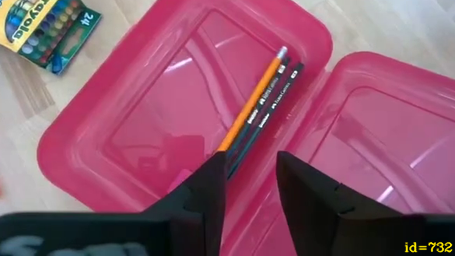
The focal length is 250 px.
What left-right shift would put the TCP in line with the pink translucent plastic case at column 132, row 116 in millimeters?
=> 94mm to the left, approximately.
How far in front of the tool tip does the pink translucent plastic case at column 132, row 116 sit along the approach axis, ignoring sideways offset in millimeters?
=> Estimated 112mm.
